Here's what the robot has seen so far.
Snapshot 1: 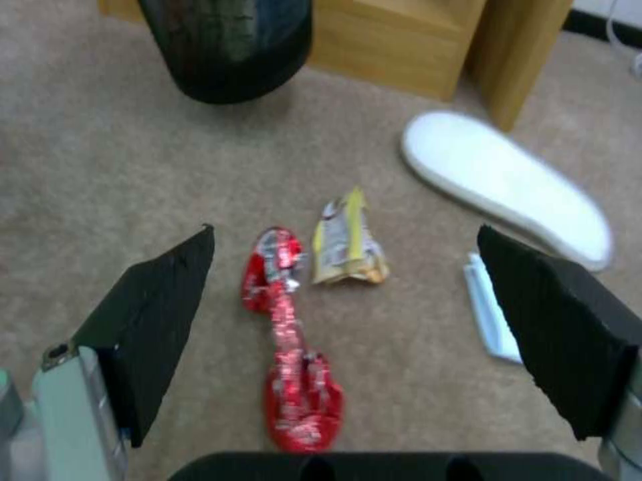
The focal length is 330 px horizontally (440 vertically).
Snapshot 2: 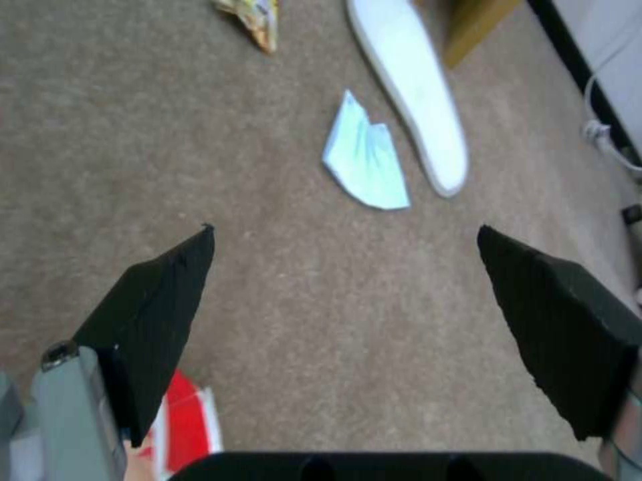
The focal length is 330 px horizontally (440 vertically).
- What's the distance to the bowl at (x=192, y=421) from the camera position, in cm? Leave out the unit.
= 20.8
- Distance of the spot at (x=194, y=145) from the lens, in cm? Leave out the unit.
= 28.3
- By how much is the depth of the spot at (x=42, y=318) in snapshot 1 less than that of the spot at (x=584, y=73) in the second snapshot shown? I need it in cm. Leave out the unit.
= 89.6
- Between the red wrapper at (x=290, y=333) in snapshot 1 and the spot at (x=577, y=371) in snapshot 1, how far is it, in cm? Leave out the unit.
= 17.0
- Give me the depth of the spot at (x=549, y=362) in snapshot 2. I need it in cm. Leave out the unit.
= 9.1
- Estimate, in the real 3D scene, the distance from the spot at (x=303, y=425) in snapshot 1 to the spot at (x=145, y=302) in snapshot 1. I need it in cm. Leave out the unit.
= 15.4
